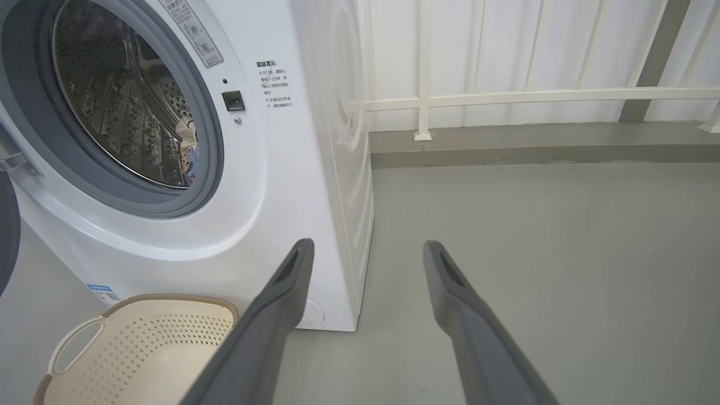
Tell me which of pixel [609, 368] and pixel [554, 108] is more distant from the lens.
=> Pixel [554, 108].
Estimate how far pixel [475, 124] lies from pixel [398, 178] in the physical scene. (in centimetres)
=> 42.4 cm.
What is the distance between the camera and pixel [615, 339] in centimetres?
=> 46.8 cm.
How far is pixel [464, 49] from me, looking through this camera in centimetres?
=> 95.7 cm.
Where along the depth axis is pixel [388, 98], counting from the camera in centimetres?
=> 106.8 cm.
What's the camera depth reading for pixel [398, 178] in centimetres?
=> 102.2 cm.
